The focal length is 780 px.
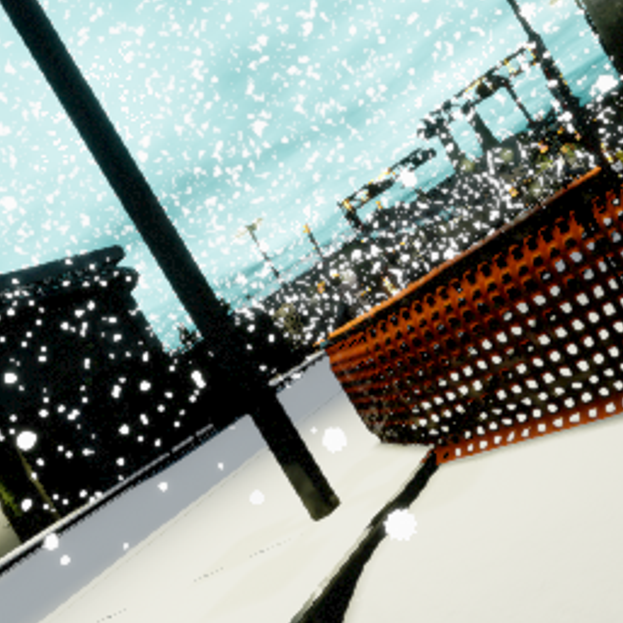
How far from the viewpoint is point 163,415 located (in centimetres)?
2972

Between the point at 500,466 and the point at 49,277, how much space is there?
35.0m

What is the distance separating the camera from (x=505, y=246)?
180 inches

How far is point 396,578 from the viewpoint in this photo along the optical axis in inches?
162

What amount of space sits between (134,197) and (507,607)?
150 inches

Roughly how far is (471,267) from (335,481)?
2.66 m

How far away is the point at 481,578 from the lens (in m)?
3.52

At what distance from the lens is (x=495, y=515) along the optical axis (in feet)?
13.3

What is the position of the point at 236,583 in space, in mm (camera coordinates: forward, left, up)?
(5202, 506, -1865)

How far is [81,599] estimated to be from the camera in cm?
842

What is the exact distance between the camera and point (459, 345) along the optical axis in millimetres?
5053

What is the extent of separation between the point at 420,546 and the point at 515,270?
1689mm

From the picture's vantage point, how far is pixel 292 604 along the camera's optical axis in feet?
13.4

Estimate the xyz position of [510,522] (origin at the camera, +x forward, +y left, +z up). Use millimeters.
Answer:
(3864, -1015, -1082)

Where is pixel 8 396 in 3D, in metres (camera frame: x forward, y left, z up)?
(32.94, 12.77, -3.70)

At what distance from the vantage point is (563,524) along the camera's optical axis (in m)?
3.47
